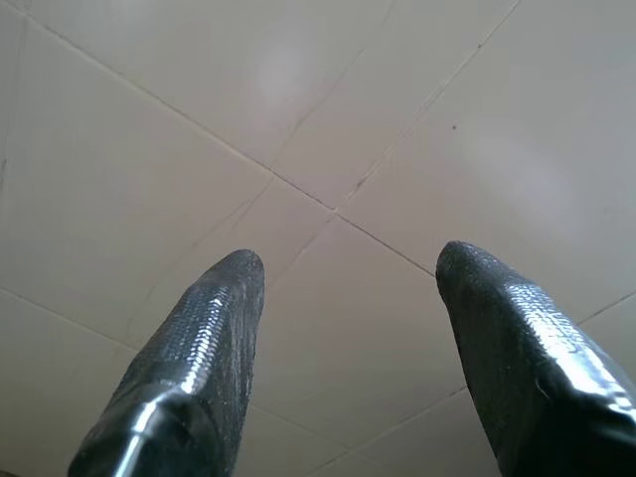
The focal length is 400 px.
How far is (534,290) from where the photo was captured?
2.78 inches

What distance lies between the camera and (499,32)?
19.3cm

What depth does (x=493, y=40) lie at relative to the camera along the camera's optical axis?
0.195 meters

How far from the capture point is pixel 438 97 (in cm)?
21.2

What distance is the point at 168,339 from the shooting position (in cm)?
6.2

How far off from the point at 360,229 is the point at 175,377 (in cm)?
22.9

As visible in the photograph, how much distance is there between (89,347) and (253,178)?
0.263 meters

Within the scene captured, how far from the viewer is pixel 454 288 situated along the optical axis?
9.1 centimetres

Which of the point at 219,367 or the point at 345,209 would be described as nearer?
the point at 219,367

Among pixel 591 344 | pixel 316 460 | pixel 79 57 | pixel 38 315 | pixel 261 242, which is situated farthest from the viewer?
pixel 316 460

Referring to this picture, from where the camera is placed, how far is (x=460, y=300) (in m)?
0.087

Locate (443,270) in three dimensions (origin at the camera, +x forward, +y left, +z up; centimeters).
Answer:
(9.9, -3.1, -0.9)

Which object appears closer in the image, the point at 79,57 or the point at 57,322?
the point at 79,57

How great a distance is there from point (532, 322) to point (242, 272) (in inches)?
2.10

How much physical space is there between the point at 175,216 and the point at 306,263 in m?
0.101

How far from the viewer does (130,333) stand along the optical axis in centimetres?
37.3

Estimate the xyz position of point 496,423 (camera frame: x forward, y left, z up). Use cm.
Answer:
(6.8, -3.1, -3.3)

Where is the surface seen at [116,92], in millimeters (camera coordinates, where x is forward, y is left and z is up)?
(237, 117, 82)

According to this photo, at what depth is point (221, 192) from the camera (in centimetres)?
27.2

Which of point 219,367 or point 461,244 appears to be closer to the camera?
point 219,367

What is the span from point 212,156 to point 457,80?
0.495 ft

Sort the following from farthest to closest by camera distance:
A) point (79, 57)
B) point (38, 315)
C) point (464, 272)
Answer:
point (38, 315)
point (79, 57)
point (464, 272)

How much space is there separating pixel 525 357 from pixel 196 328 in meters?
0.051
